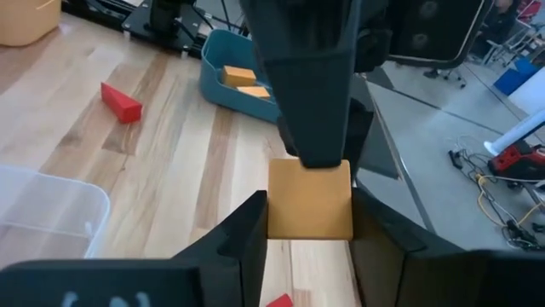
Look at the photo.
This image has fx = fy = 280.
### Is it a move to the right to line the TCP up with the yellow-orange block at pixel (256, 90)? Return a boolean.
false

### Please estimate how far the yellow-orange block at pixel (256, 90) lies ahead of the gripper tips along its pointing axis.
approximately 43.9 centimeters

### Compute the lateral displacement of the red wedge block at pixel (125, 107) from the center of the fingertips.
left by 21.7 centimeters

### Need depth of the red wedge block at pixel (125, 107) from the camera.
approximately 37.8 centimeters

